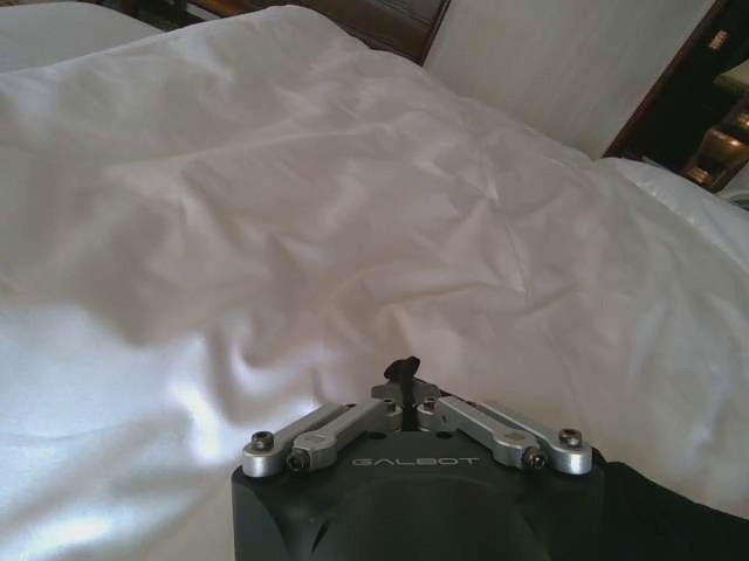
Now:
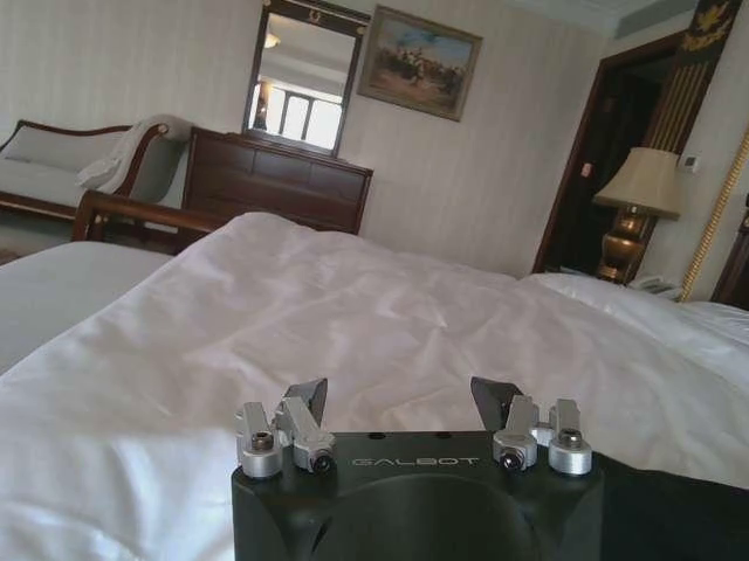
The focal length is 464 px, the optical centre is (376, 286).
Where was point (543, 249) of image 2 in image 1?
[628, 128]
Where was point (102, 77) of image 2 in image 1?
out of view
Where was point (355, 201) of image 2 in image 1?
[427, 26]
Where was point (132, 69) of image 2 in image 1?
out of view
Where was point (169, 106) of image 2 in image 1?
out of view
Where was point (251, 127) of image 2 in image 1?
out of view
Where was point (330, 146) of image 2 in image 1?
out of view
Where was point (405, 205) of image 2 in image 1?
[484, 43]
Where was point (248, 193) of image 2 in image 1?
out of view
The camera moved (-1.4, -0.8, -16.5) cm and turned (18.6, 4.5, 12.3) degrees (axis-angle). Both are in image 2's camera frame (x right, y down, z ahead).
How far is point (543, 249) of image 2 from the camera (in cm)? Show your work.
Match in image 1: (628, 128)
Lens distortion: small
Corrected for the turn = (628, 128) rotated by (-18.6, -4.5, -12.3) degrees = (548, 245)
Disparity in x = 548 - 543 = 5 px, too small to triangulate
Estimated depth ≈ 375.4 cm
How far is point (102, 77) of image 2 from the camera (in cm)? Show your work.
Match in image 1: out of view, so can't triangulate
Estimated depth ≈ 308.5 cm
